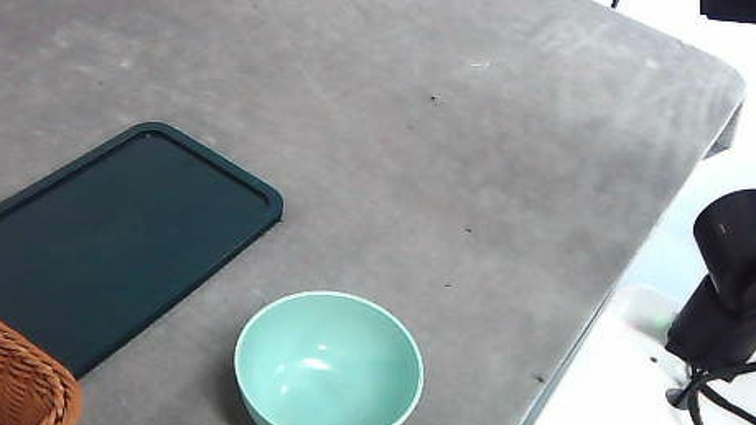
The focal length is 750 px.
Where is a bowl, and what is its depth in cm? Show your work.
Pixel: (330, 369)
Endpoints: (238, 375), (422, 375)
Size in the image = 422 - 238 = 184 px
Real size ≈ 11.7 cm
Depth = focal length × real size / size in the image = 750 × 11.7 / 184 = 47.7 cm
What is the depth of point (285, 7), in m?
0.851
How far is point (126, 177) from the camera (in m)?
0.625
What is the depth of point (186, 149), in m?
0.657
